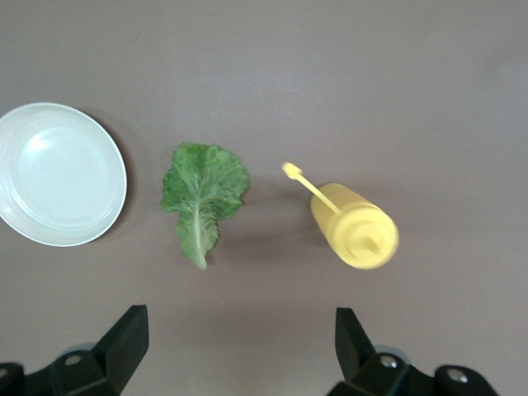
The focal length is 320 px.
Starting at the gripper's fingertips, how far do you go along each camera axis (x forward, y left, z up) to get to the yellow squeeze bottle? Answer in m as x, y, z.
(0.134, -0.097, 0.031)
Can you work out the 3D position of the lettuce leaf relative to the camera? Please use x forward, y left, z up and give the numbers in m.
(0.448, 0.083, 0.024)
